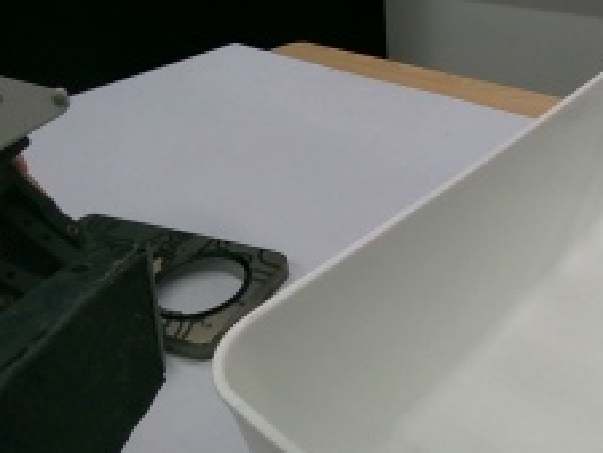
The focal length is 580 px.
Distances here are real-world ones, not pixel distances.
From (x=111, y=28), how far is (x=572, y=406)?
116.3cm

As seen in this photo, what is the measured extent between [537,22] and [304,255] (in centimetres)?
141.9

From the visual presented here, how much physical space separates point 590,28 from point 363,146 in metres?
1.24

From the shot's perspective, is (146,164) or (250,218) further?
(146,164)

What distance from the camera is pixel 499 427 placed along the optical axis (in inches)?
8.78

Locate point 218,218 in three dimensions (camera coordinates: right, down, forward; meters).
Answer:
(-0.054, -0.005, 0.405)

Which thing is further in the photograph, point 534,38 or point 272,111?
point 534,38

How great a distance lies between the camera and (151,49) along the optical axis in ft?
4.11

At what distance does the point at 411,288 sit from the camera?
0.691 ft

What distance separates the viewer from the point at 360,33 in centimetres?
163.6

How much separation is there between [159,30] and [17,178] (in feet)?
3.43

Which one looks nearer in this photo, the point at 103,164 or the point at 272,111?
the point at 103,164

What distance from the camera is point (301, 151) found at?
47.1cm

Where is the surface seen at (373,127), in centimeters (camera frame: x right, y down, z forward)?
(6.2, -8.4, 49.0)

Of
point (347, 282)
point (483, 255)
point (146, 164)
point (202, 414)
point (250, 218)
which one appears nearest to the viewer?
point (347, 282)

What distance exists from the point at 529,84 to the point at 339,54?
1.06 meters

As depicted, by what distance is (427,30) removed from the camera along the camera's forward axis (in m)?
1.76

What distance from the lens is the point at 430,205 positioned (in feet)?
0.66

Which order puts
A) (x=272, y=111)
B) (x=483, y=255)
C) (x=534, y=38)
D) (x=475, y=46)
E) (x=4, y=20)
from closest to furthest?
1. (x=483, y=255)
2. (x=272, y=111)
3. (x=4, y=20)
4. (x=534, y=38)
5. (x=475, y=46)

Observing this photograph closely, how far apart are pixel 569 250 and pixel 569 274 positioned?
0.02 m

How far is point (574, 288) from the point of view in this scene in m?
0.28

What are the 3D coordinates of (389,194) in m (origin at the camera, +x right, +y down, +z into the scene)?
(0.060, -0.022, 0.392)

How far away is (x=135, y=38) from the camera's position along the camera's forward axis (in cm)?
122.2
